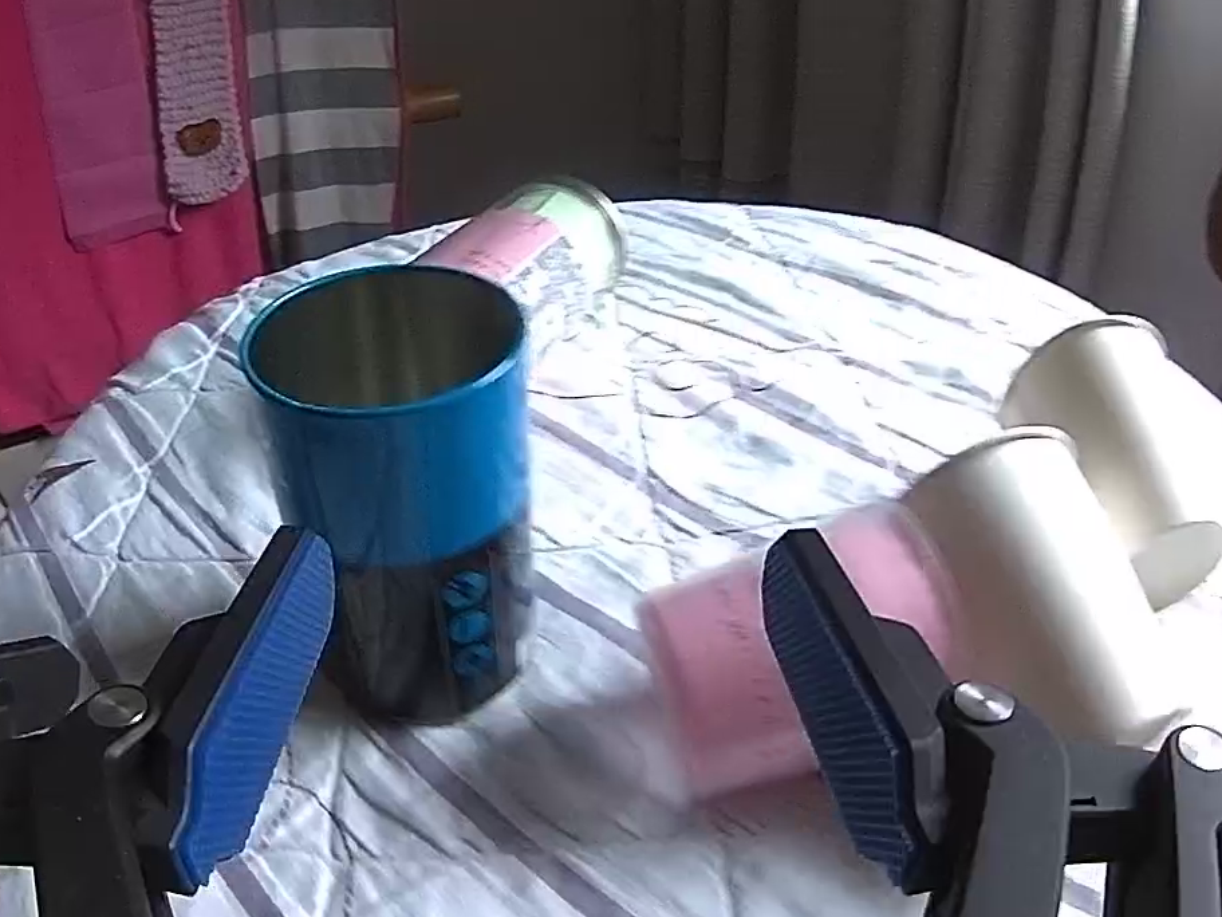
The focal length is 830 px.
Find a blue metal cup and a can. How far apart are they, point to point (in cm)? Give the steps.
Blue metal cup: pixel (391, 376), depth ≈ 20.9 cm
Can: pixel (547, 243), depth ≈ 33.9 cm
Offset in the image plane ≈ 6.3 cm
Depth offset = 33.9 − 20.9 = 13.0 cm
Distance = √(offset in the image plane² + depth offset²) = √(6.3² + 13.0²) = 14.4 cm
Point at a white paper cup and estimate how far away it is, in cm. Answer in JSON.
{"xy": [1045, 587], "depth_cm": 16.1}
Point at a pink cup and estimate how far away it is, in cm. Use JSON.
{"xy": [733, 715], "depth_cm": 16.1}
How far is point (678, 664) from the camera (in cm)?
16.7
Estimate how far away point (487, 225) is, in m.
0.345
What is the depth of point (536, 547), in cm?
26.6
